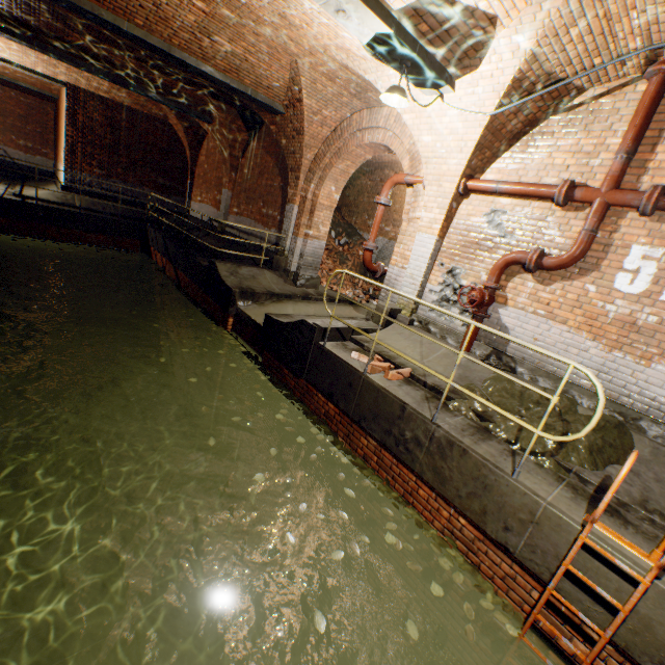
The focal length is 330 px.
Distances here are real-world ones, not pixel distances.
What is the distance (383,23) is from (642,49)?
9.87 ft

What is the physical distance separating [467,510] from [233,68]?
9156 mm

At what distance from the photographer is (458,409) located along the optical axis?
179 inches

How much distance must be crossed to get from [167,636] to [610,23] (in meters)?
10.4

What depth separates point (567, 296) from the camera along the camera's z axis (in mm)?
4934

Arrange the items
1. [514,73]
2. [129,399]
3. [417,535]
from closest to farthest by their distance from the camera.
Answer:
[417,535]
[514,73]
[129,399]

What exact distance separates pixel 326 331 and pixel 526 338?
325 centimetres

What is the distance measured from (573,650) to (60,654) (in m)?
6.96

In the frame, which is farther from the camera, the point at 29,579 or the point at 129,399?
the point at 129,399

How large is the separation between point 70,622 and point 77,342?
10647 mm

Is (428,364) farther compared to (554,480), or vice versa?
(428,364)

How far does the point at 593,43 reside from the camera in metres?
3.95

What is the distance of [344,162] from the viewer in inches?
348

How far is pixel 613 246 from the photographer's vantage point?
4.55m

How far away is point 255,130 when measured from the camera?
12.0 m

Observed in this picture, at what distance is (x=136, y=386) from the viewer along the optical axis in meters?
11.4

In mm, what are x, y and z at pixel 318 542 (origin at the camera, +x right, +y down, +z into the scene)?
(-241, 3616, 5715)

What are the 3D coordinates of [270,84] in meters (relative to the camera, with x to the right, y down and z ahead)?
(-1.41, -5.66, 7.59)

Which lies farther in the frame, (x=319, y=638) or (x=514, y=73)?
(x=319, y=638)

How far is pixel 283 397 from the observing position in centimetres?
654

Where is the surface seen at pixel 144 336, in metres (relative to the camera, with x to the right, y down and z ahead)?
(-7.88, 0.15, 13.97)

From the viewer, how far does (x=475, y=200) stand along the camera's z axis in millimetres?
5973

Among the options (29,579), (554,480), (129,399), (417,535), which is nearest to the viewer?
(554,480)
